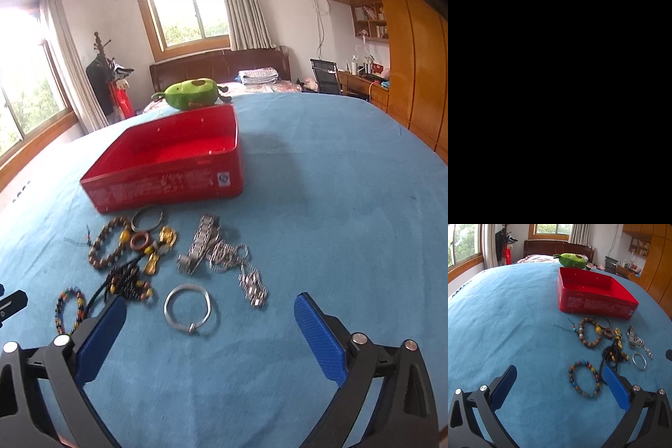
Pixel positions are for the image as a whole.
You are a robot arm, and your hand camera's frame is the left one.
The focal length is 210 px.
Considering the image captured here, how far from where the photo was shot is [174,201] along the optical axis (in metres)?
0.29

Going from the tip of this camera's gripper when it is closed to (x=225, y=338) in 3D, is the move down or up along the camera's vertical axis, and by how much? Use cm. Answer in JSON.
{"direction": "down", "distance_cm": 5.7}

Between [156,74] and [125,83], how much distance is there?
497 millimetres

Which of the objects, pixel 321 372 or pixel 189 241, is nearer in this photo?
pixel 321 372

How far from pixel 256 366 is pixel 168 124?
0.47 meters

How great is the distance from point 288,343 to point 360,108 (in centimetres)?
74.6

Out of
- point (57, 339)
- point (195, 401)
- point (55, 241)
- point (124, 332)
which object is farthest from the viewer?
point (55, 241)

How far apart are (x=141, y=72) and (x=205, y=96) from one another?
8.201ft

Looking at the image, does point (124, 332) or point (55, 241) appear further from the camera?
point (55, 241)

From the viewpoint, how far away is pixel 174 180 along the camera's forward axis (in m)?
0.27

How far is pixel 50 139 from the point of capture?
4.232ft

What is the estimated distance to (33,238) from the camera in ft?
1.02

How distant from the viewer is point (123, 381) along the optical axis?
0.458 ft

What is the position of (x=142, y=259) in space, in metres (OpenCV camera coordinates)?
(-0.097, 0.042, 0.237)

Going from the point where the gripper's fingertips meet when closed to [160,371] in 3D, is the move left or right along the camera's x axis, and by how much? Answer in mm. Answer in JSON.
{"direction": "left", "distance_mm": 47}

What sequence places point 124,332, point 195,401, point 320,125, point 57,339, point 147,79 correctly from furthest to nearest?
point 147,79 > point 320,125 > point 124,332 > point 195,401 > point 57,339

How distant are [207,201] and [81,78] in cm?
224.7

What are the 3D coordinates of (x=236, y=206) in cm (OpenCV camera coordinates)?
(1.7, -2.3, 27.5)

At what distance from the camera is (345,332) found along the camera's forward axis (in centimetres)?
7.0

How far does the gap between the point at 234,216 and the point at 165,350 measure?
0.17 metres

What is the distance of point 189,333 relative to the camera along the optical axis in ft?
0.57

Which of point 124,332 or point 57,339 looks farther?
point 124,332

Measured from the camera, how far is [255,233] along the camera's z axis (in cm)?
24.1

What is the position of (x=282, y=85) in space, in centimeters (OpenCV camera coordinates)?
(68.6, -156.6, 196.4)

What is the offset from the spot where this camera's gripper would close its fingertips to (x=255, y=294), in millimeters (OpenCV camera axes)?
(37, 22, 62)

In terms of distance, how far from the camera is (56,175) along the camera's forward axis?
51.9 centimetres

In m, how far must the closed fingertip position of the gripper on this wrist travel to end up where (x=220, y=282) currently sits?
0.08
